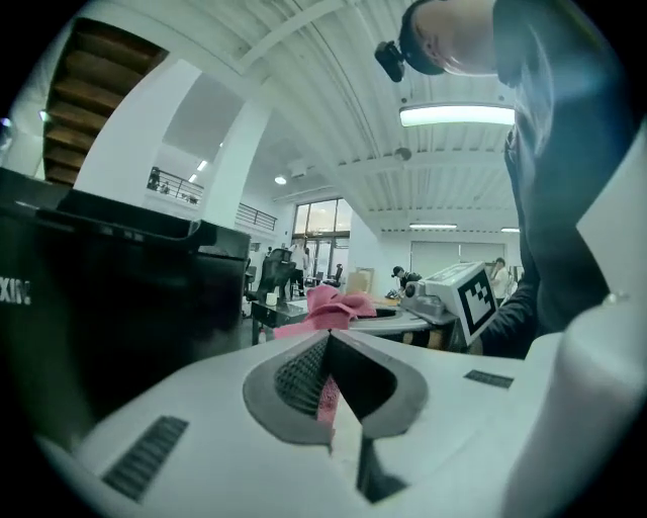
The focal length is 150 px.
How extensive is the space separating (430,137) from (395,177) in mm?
1023

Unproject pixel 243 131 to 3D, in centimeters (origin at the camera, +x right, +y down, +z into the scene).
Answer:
(-65.2, -97.2, 89.4)

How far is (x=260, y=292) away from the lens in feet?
6.20

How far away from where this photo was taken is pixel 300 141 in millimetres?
1619

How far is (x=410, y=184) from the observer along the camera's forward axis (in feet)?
8.44

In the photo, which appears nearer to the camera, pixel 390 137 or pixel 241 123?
pixel 241 123

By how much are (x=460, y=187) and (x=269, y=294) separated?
358.4 centimetres

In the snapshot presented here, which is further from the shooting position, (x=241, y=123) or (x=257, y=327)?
(x=257, y=327)

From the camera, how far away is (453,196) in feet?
8.40

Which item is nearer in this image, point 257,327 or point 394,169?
point 257,327

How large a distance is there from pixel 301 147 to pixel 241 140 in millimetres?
1046

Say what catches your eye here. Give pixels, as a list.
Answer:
- cloth [327,390]
- fridge [101,292]

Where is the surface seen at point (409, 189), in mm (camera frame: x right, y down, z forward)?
(1667, -1356, 2735)

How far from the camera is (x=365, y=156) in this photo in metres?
2.08

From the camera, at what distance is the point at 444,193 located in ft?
8.40

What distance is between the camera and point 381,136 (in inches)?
64.61

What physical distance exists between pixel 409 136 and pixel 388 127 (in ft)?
1.01

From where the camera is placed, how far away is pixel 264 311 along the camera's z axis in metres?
1.18
